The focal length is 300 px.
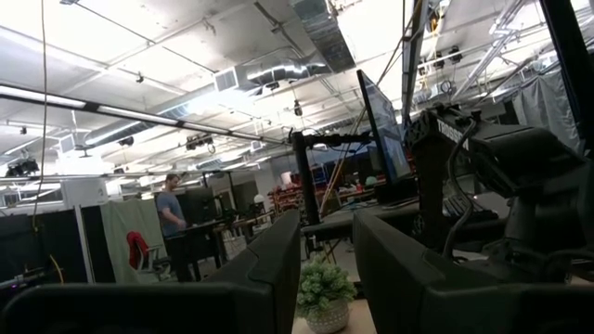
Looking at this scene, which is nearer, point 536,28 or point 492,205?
point 492,205

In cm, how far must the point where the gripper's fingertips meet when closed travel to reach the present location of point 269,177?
492.3

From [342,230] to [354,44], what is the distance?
3059 millimetres

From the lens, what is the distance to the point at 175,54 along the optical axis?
125.32 inches

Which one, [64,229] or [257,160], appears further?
[257,160]

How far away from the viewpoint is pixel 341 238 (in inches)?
46.88

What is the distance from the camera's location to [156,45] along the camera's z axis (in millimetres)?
2985

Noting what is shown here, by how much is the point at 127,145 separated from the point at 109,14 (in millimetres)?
2674

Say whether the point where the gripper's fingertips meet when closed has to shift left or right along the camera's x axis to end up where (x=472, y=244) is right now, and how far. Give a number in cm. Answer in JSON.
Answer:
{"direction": "right", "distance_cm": 49.4}

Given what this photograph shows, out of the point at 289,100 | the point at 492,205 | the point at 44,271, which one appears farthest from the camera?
the point at 289,100

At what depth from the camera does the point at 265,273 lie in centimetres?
6.3

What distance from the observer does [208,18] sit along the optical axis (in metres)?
2.83

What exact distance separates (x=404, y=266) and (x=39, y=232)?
3.61 meters

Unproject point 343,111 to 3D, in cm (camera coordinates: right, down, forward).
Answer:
(78.1, -103.2, 530.6)

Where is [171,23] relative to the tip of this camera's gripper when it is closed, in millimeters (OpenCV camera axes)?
(-1216, -1397, 2691)

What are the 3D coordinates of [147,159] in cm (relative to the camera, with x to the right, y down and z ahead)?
(-257.5, -18.8, 505.3)

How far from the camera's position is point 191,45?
3129mm

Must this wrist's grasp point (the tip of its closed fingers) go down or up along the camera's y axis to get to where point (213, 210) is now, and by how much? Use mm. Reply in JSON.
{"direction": "down", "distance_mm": 570}

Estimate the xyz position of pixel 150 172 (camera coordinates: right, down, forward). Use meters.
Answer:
(-2.506, 0.031, 5.042)

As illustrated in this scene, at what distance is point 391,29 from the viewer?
3.50 m

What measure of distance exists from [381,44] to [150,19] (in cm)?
261.7

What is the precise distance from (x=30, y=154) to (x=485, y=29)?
21.556 ft

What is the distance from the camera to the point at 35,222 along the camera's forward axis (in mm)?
2683

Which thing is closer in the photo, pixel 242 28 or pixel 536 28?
pixel 242 28

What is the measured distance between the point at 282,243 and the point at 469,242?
0.96 m

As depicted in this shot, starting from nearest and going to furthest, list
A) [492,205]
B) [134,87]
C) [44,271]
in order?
[492,205] < [44,271] < [134,87]

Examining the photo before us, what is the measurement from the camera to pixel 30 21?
7.814 feet
